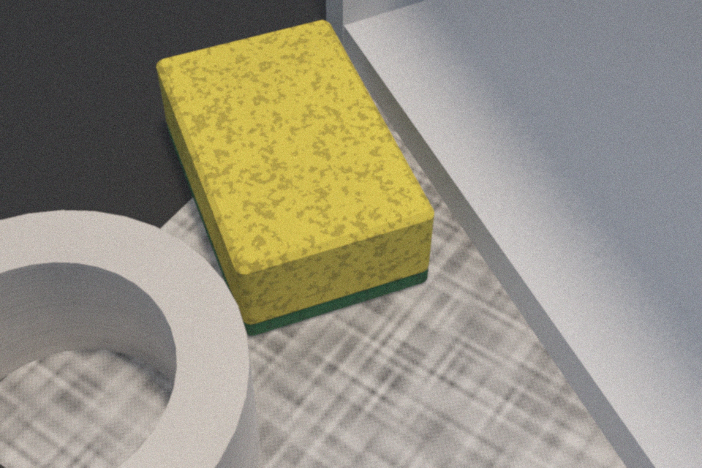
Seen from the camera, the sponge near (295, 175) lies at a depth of 0.351 m.
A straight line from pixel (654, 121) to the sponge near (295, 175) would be 0.141 m long.
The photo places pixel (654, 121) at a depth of 0.397 m.
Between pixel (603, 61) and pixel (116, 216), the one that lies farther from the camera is pixel (603, 61).
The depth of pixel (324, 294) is 0.352 m.
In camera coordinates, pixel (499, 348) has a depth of 0.354 m.
